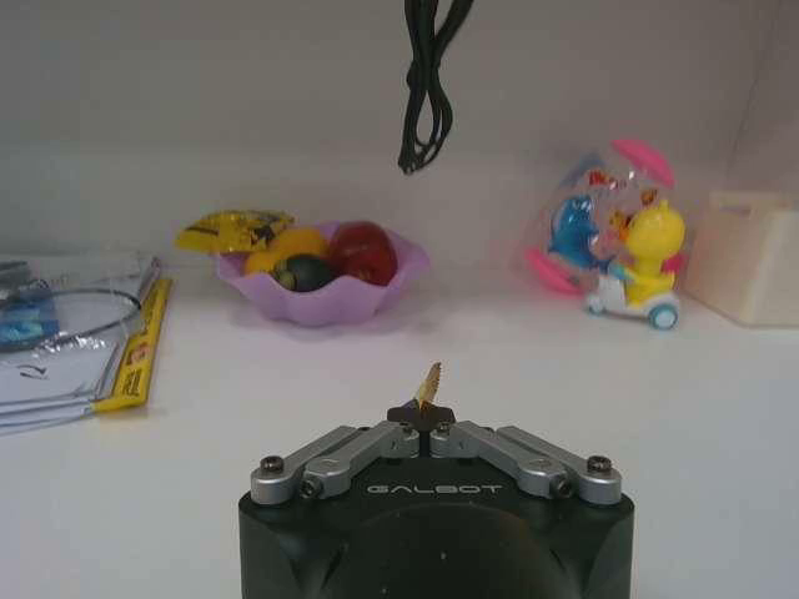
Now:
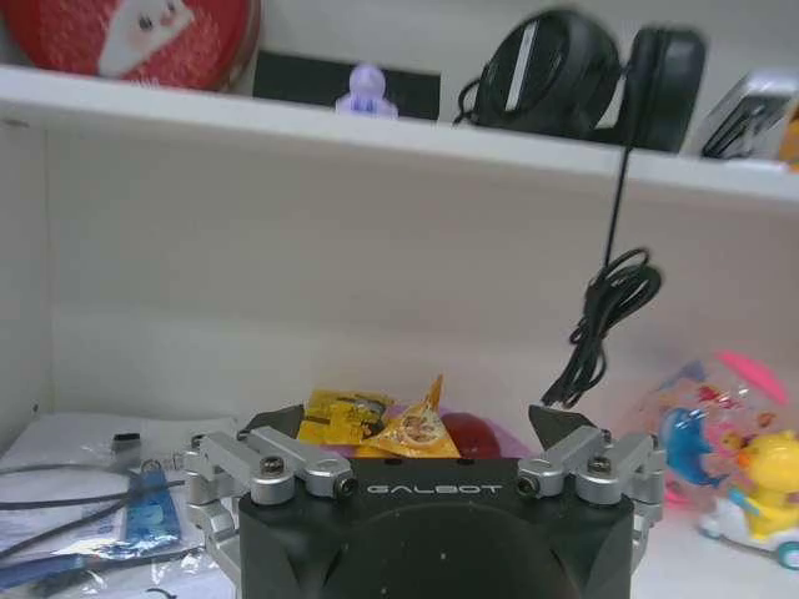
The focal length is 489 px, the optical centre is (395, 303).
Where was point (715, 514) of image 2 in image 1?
[598, 291]
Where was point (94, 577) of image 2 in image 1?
out of view
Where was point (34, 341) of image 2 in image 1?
out of view
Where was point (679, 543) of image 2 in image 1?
[564, 319]
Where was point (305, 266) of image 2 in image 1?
[177, 77]
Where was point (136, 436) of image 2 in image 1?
[23, 263]
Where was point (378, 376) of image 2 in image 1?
[275, 195]
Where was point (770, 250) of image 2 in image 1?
[673, 28]
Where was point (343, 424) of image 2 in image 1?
[232, 234]
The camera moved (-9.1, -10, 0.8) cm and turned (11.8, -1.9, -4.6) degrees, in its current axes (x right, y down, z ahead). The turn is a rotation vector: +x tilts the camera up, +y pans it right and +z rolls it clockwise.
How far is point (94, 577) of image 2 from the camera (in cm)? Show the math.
In image 1: out of view, so can't triangulate
Depth by eye ≈ 32.2 cm
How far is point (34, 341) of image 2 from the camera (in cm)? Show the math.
In image 1: out of view, so can't triangulate
Depth by eye ≈ 50.1 cm
